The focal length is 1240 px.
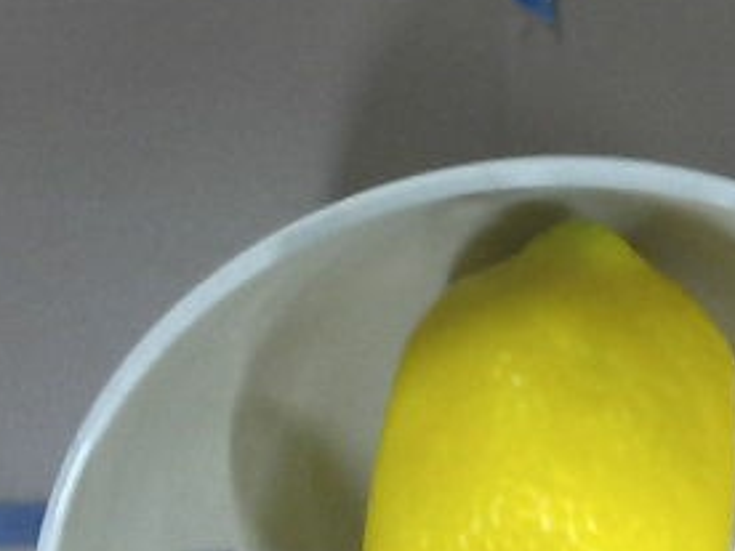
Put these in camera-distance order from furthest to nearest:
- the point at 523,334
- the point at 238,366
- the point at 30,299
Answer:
1. the point at 30,299
2. the point at 238,366
3. the point at 523,334

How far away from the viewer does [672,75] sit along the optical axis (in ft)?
0.691

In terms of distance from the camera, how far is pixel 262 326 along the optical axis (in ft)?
0.668

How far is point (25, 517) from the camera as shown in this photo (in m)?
0.264

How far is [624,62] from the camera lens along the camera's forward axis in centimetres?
21.1

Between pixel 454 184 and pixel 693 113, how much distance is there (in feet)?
0.218

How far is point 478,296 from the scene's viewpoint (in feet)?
0.613

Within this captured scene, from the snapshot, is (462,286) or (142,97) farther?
(142,97)

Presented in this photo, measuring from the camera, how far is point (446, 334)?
18.7 centimetres

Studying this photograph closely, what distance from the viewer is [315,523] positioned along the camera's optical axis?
0.236 m

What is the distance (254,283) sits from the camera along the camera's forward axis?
0.168 metres

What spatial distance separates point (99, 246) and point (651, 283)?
0.356ft

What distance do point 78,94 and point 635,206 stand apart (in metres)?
0.104

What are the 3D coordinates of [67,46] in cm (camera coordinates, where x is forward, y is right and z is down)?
(23.1, -5.4, -4.2)

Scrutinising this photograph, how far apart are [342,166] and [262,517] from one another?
0.063 m

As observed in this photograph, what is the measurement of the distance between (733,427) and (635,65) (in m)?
0.065

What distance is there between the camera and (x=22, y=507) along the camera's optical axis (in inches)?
10.36

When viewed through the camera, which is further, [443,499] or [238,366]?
[238,366]

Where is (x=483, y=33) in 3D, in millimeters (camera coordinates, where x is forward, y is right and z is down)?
(215, 20, -43)

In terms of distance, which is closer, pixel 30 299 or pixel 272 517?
pixel 272 517

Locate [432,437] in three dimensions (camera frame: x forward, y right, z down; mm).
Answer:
(181, 9, 23)

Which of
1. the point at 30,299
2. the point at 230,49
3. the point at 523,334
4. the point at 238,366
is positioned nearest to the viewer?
the point at 523,334
